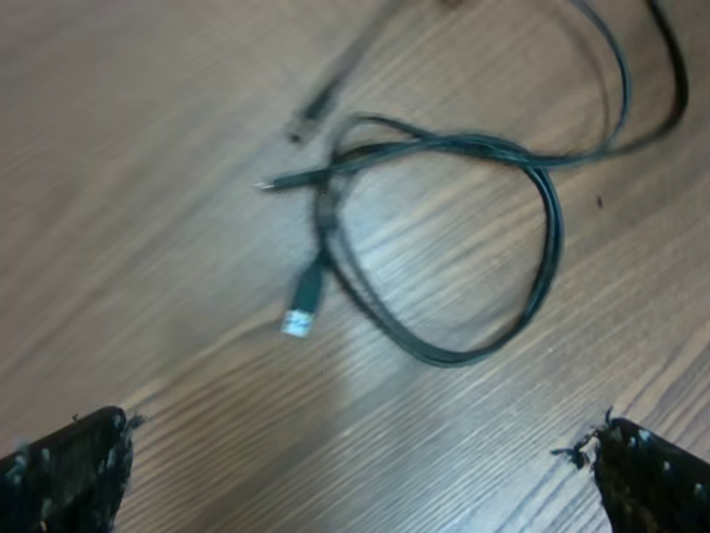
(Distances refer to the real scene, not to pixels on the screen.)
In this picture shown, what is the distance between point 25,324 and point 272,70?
0.656 feet

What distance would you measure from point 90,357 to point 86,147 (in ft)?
0.390

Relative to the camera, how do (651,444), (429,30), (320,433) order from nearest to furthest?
(651,444)
(320,433)
(429,30)

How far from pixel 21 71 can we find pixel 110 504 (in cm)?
28.6

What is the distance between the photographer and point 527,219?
11.48 inches

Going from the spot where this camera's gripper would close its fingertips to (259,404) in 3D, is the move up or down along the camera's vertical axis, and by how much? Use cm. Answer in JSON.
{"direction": "down", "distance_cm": 4.3}

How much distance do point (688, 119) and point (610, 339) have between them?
0.157 metres

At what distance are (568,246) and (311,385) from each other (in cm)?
17.6

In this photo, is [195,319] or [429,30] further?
[429,30]

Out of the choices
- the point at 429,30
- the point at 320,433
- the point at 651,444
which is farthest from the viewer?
the point at 429,30

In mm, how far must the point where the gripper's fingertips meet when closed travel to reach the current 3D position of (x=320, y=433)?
186

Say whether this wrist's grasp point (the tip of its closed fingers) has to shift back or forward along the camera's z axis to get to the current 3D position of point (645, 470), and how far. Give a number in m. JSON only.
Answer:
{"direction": "back", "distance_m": 0.018}

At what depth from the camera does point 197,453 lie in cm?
26.4

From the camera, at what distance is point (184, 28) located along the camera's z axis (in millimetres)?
289

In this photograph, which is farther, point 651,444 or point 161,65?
point 161,65

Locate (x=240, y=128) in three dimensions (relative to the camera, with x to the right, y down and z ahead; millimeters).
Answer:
(-67, -81, 285)

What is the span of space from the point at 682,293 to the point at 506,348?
12.1cm

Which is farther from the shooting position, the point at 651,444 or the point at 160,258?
the point at 160,258

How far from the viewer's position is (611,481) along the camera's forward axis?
0.288ft

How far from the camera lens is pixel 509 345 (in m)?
0.283

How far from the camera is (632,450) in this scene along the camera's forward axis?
82mm

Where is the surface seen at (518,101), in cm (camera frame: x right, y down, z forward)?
(10.3, -10.4, 30.0)

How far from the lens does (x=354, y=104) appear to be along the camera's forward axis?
0.292m

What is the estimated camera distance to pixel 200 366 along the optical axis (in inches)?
10.59

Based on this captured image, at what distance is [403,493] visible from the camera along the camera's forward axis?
269 mm

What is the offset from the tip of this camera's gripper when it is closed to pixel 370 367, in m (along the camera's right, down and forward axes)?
(0.007, 0.024, 0.180)

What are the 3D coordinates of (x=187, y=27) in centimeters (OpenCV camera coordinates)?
(-10.0, -14.3, 29.0)
